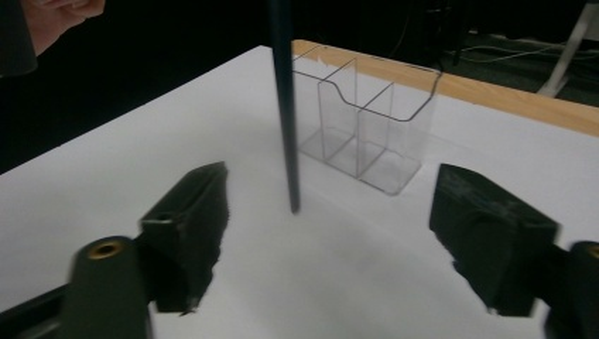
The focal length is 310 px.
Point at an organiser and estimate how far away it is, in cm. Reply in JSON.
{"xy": [379, 85], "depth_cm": 29.2}
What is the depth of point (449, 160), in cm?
31.4
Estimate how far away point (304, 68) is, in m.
0.302
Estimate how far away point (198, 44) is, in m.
1.066
